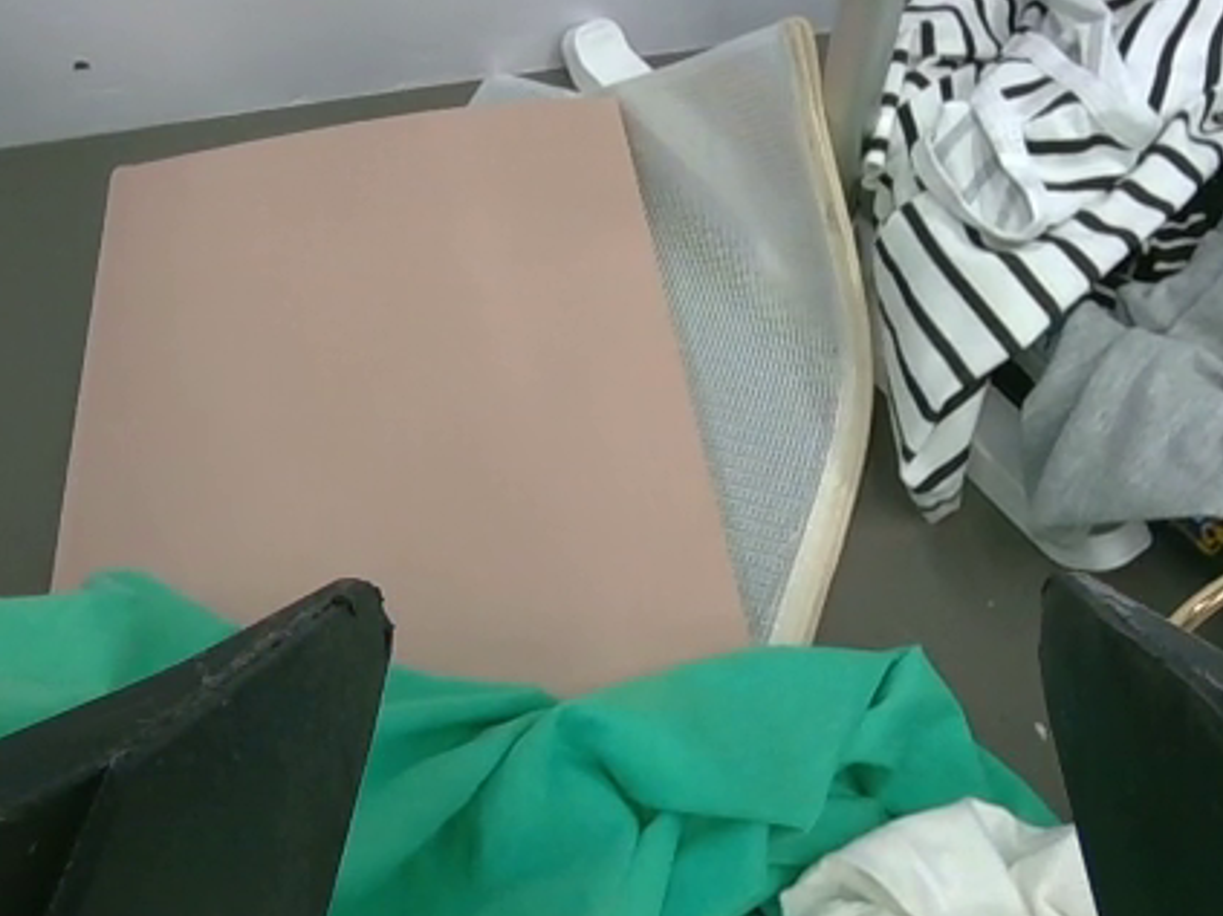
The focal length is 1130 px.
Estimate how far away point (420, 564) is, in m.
0.41
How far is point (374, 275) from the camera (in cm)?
48.1
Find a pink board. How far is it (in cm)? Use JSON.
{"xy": [383, 388], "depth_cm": 45.0}
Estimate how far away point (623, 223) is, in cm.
50.0
